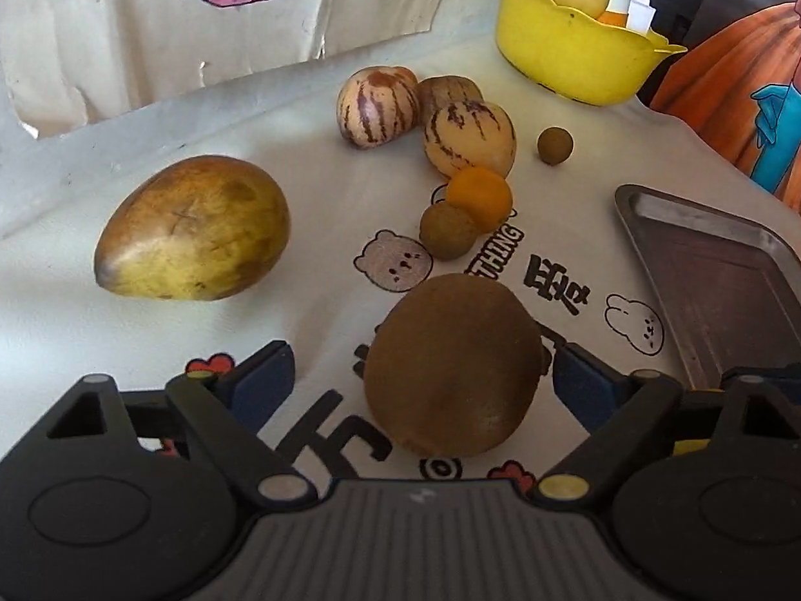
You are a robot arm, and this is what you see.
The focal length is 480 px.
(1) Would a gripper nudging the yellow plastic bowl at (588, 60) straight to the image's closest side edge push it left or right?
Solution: right
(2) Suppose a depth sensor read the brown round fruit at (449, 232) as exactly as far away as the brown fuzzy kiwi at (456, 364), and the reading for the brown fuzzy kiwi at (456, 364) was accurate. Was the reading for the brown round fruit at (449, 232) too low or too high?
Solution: too low
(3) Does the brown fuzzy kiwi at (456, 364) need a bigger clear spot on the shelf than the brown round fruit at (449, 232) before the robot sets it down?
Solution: yes
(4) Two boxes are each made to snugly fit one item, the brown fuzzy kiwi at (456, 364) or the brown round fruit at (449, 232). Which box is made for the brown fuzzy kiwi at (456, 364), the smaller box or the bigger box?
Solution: the bigger box
